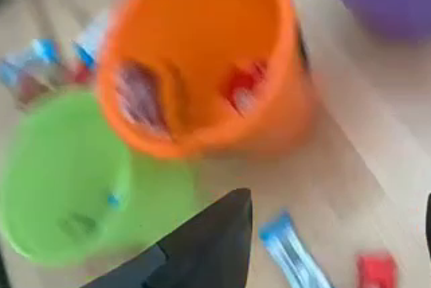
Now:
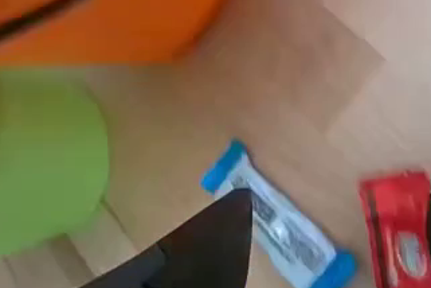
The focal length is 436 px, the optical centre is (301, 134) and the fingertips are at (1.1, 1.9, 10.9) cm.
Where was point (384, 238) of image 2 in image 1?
out of view
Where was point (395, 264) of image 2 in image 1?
out of view
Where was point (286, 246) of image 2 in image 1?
[305, 284]
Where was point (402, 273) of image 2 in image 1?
out of view
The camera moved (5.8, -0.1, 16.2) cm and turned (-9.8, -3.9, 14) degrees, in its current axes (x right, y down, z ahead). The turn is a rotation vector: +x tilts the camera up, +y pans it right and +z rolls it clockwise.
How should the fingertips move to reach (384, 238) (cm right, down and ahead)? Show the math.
Same point in image 1: out of view, so can't triangulate
Estimated depth ≈ 18.5 cm
Right of the camera = (x - centre x) * depth / focal length = (384 - 301) * 18.5 / 436 = 3.5 cm
Down from the camera = (y - centre y) * depth / focal length = (238 - 134) * 18.5 / 436 = 4.4 cm
From the fingertips = (right, down, depth) - fingertips = (3.5, 4.4, 18.5) - (1.1, 1.9, 10.9) = (2.4, 2.5, 7.6) cm
If I closed now, would that point be between the fingertips? no
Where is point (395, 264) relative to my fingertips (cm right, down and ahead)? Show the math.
Same point in image 1: out of view, so can't triangulate
Estimated depth ≈ 18.5 cm
Right of the camera = (x - centre x) * depth / focal length = (395 - 301) * 18.5 / 436 = 4.0 cm
Down from the camera = (y - centre y) * depth / focal length = (264 - 134) * 18.5 / 436 = 5.5 cm
From the fingertips = (right, down, depth) - fingertips = (4.0, 5.5, 18.5) - (1.1, 1.9, 10.9) = (2.9, 3.6, 7.6) cm
If I closed now, would that point be between the fingertips? no
